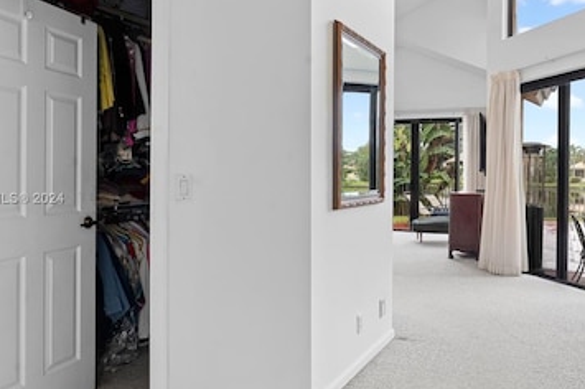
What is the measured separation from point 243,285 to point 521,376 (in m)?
1.65

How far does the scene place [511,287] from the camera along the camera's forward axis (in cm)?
515

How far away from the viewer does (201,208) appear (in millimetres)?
2398

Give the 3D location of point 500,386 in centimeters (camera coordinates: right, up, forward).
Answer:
(110, -102, 278)

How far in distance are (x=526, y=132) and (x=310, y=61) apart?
428 centimetres

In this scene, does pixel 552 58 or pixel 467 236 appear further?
pixel 467 236

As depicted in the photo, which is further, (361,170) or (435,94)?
(435,94)

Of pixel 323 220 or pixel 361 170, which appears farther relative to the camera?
pixel 361 170

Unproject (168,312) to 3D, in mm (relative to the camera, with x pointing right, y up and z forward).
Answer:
(-493, -485, 2376)

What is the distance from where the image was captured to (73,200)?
9.24ft

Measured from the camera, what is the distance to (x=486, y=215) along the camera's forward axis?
19.8ft

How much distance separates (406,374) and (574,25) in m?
3.75

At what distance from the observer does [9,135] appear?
2484 millimetres

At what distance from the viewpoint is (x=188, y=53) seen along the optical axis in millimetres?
2374

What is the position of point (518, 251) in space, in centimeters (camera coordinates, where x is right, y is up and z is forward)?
(246, -62, 572)

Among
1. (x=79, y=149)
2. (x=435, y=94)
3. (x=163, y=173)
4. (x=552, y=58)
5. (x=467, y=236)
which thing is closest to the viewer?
(x=163, y=173)

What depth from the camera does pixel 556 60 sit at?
5.18m

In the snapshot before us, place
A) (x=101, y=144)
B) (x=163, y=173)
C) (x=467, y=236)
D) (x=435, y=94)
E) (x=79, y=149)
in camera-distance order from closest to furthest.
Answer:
(x=163, y=173) → (x=79, y=149) → (x=101, y=144) → (x=467, y=236) → (x=435, y=94)

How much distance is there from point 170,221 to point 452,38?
7.35 m

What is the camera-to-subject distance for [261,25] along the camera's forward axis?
8.09 ft

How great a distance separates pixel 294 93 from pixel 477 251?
5100 mm

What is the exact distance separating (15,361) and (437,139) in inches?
316

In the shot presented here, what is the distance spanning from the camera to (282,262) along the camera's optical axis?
251 centimetres
